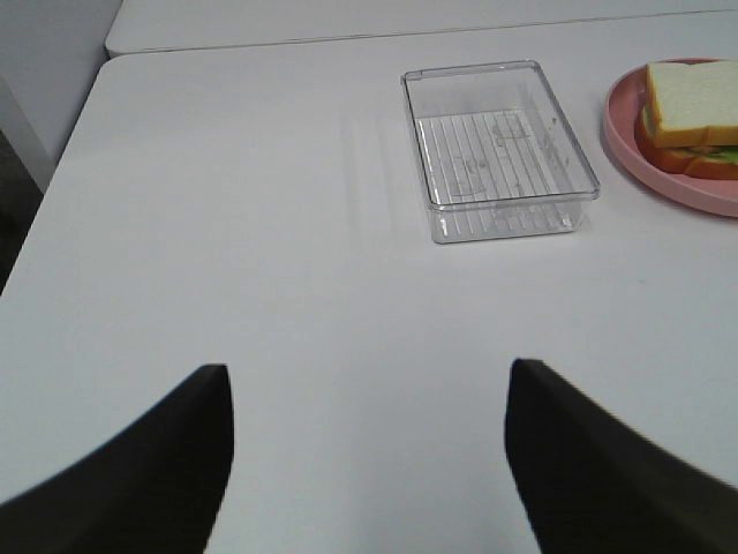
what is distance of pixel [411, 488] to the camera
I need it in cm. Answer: 34.6 cm
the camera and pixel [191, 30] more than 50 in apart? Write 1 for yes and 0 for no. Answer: 0
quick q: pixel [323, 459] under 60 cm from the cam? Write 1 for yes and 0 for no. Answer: 1
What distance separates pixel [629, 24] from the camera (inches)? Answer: 27.2 in
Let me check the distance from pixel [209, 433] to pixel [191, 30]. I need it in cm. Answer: 72.1 cm
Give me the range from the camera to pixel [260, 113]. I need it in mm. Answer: 603 mm
